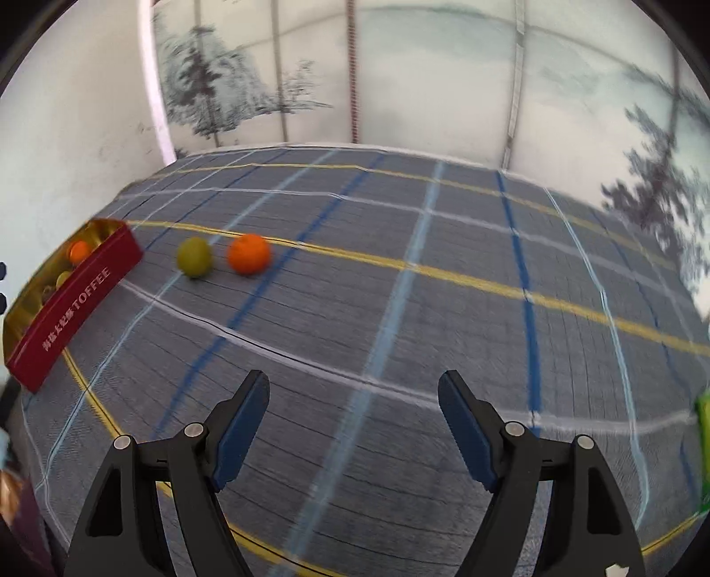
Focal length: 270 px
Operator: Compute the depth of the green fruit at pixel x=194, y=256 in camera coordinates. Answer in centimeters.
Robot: 20.6cm.
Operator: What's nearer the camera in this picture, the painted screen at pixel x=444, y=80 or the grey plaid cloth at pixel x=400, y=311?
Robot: The grey plaid cloth.
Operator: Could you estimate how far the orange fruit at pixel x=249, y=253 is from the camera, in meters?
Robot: 0.209m.
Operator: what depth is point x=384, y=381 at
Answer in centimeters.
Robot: 15.4cm.
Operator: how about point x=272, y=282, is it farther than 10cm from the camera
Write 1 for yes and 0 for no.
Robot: 1
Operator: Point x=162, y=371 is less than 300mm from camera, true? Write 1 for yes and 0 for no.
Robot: 1
